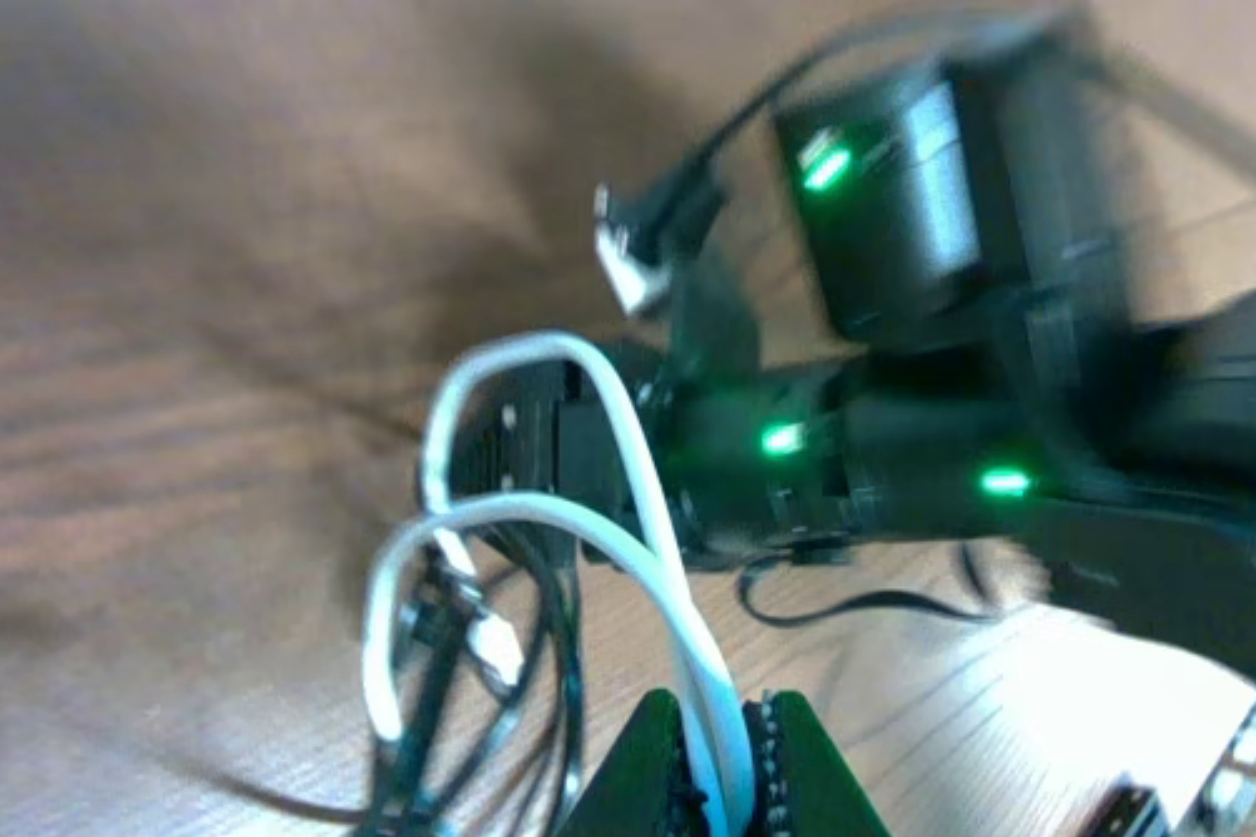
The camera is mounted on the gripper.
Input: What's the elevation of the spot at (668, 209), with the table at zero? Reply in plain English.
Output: Measured up from the table, the spot at (668, 209) is at 4.3 inches.
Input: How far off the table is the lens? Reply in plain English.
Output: The lens's height over the table is 12.8 inches.
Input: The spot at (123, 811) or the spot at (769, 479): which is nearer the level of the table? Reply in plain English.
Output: The one that's lower is the spot at (123, 811).
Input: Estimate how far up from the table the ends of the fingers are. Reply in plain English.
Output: The fingertips are 9.5 inches off the table.
